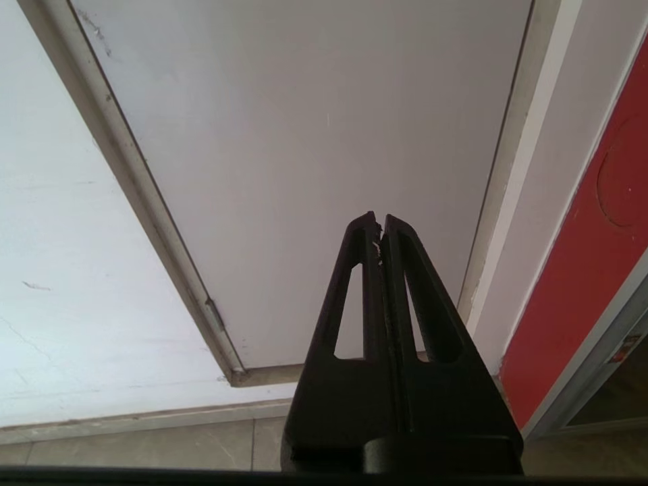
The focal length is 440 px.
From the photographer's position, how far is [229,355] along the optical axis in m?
1.027

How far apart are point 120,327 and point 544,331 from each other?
0.808 metres

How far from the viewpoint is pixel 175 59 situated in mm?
518

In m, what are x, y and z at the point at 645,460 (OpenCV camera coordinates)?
(0.785, 0.530, 1.029)

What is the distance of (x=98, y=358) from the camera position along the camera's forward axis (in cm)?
95.5

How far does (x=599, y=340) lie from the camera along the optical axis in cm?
62.9

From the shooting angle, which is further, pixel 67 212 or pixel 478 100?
pixel 67 212

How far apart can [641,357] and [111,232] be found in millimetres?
864

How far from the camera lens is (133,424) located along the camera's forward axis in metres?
1.189

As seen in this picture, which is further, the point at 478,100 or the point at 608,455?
the point at 608,455

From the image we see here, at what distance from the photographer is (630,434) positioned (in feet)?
3.507

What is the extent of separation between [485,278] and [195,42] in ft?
2.094

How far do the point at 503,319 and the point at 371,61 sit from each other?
63.7cm

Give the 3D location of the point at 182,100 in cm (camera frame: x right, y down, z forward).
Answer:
(-17.4, -17.7, 55.5)

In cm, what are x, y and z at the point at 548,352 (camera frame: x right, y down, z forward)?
(41.4, 20.0, 79.0)

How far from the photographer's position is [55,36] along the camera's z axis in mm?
489

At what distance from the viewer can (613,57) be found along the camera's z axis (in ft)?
1.644

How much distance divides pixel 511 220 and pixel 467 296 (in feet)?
0.825

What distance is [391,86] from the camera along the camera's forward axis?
1.815ft

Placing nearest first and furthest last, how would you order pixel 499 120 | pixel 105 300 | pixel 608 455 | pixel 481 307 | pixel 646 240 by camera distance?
1. pixel 646 240
2. pixel 499 120
3. pixel 105 300
4. pixel 481 307
5. pixel 608 455

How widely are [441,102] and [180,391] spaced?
2.962 feet

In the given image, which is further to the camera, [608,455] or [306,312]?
[608,455]

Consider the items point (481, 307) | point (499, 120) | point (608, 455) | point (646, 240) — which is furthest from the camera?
point (608, 455)
